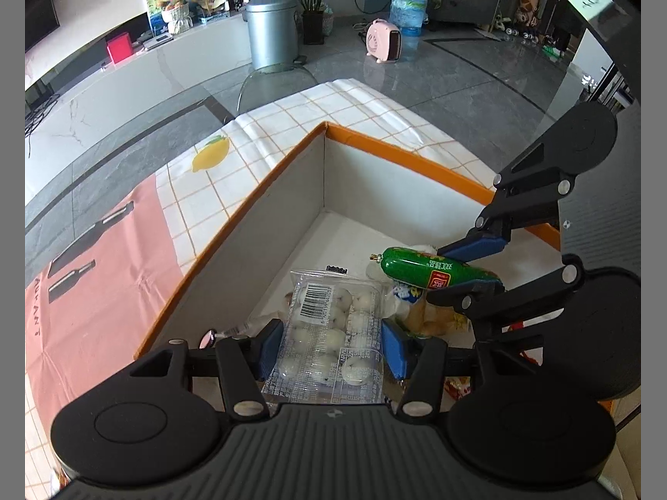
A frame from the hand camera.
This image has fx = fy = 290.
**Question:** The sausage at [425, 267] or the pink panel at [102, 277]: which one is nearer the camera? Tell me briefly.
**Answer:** Going with the sausage.

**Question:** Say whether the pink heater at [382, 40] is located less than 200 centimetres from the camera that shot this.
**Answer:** yes

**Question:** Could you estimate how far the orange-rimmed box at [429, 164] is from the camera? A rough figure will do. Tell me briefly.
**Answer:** About 19 centimetres.

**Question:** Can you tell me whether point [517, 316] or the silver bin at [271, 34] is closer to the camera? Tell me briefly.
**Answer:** The nearer one is point [517, 316].

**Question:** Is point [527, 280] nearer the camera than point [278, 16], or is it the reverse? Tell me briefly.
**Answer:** Point [527, 280] is nearer the lens.

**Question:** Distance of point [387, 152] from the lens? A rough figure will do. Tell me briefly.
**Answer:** It's about 20 centimetres away.

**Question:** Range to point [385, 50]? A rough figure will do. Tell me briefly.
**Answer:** Roughly 121 centimetres.

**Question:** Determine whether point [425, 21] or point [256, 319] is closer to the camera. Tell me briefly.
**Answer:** Point [256, 319], by the look of it.

